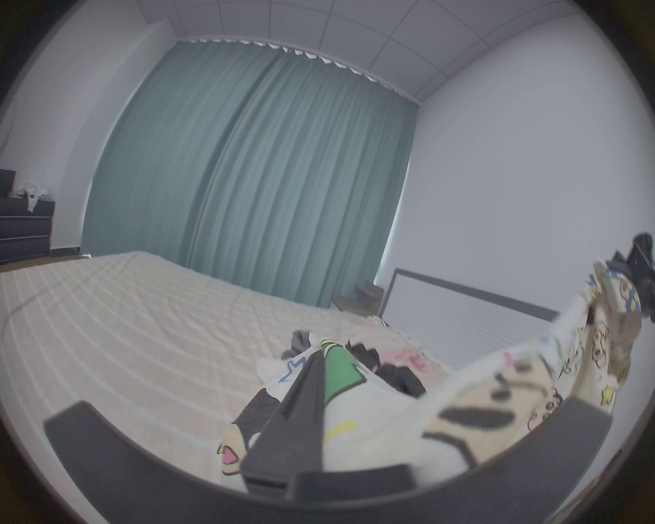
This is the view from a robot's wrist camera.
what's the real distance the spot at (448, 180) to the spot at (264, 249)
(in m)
Straight line: 1.54 m.
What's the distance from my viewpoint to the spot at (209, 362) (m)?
0.41 m from the camera.
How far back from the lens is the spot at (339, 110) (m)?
The spot at (339, 110) sits about 1.42 m away.
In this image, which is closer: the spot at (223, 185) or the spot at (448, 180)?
The spot at (448, 180), it seems.
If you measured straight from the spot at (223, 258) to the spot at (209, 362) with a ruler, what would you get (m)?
Close to 1.13 m.
